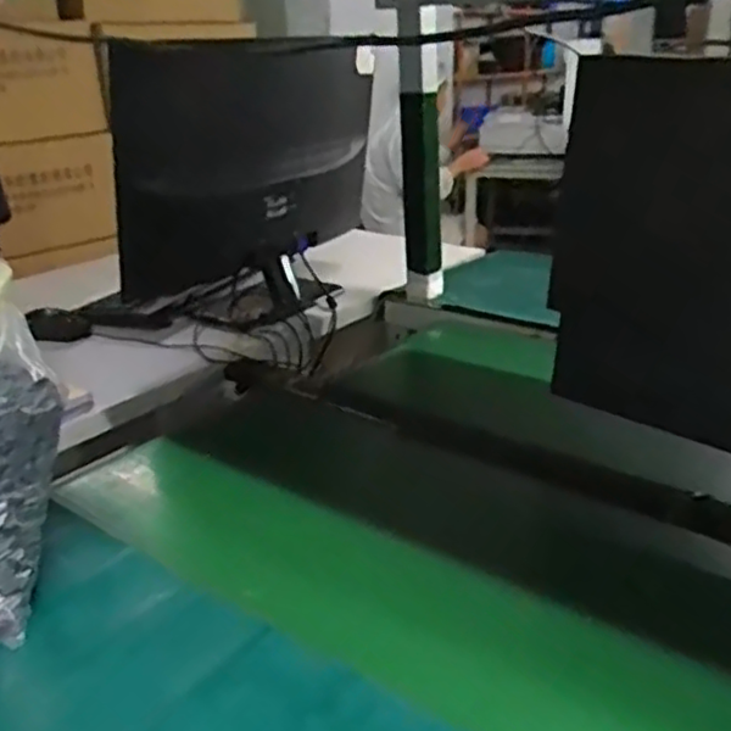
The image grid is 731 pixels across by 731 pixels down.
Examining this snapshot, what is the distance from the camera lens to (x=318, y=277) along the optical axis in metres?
1.270

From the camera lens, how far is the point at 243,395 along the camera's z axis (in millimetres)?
1010

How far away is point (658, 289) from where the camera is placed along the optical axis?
2.351 ft

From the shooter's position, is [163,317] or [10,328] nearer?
[10,328]

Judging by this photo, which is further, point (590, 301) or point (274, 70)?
point (274, 70)

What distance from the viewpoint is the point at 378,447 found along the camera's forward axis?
0.994m

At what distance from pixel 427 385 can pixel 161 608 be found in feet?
1.859

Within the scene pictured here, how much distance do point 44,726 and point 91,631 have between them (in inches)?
3.11

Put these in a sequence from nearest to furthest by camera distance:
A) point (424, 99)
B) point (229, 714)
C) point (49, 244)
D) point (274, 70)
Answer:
point (229, 714) → point (274, 70) → point (424, 99) → point (49, 244)

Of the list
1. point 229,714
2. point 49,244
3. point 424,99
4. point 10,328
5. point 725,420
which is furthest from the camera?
point 49,244

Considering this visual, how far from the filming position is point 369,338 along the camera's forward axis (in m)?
1.245

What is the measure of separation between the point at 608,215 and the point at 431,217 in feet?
1.650

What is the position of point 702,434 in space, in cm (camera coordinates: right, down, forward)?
(30.6, 6.3, 71.2)

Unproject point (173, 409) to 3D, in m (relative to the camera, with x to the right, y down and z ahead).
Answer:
(-0.236, 0.055, 0.963)

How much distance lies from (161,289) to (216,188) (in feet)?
0.545

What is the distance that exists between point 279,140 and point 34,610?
2.387ft

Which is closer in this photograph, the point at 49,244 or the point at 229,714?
the point at 229,714

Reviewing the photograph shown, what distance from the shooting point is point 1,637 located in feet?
1.740

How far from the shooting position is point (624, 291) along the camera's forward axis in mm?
727

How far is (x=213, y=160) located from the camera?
1026 mm

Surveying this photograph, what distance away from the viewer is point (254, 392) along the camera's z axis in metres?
1.006

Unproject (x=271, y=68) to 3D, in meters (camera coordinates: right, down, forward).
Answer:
(-0.120, -0.378, 0.999)

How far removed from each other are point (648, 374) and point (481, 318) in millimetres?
466
